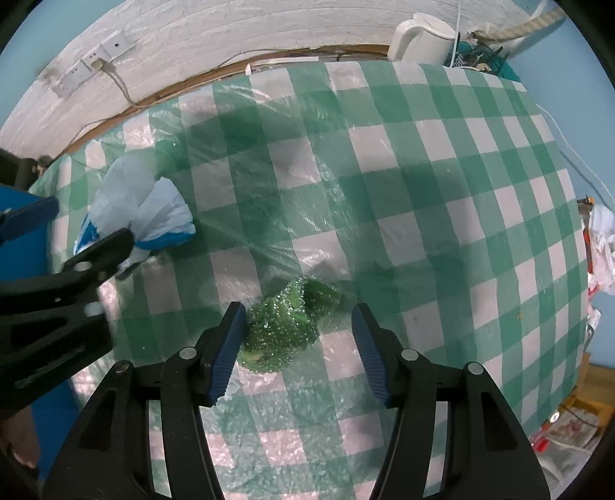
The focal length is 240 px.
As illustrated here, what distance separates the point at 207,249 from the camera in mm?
155

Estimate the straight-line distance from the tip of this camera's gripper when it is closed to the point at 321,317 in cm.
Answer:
2.0

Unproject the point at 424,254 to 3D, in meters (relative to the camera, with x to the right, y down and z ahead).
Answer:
(0.089, 0.003, 0.150)

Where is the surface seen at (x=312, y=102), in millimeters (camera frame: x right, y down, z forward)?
(11, -107, 150)

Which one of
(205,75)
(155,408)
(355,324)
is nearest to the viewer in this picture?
(355,324)

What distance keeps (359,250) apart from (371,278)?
0.81 inches

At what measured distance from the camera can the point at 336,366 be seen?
0.144 metres

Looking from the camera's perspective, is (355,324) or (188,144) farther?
(188,144)

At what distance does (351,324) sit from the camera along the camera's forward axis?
0.147 metres

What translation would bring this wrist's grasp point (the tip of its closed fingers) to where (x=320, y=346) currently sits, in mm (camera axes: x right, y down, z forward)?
(14, 28, 17)

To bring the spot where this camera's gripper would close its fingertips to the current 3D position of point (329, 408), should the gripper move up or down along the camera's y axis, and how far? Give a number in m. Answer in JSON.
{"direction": "down", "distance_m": 0.076}

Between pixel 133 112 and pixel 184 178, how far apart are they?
31.49 inches

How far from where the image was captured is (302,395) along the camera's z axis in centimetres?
14.2

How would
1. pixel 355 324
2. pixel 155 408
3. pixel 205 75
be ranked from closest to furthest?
pixel 355 324
pixel 155 408
pixel 205 75

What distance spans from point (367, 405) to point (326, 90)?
0.232 m

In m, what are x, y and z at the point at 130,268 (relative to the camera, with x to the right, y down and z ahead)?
(-0.130, 0.015, 0.151)

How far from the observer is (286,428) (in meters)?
0.137

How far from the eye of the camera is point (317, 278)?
0.151 m

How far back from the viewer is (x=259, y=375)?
0.475ft

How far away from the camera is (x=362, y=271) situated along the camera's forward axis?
0.151 metres

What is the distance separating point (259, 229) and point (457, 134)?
0.600 feet

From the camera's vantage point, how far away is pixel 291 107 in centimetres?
15.0

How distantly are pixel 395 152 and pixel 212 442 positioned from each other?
266 millimetres

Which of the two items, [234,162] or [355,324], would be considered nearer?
[355,324]

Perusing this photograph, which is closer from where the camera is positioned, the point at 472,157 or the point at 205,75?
the point at 472,157

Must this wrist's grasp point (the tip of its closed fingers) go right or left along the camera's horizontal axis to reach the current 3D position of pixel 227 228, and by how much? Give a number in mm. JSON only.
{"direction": "left", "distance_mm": 48}

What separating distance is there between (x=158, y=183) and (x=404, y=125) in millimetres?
181
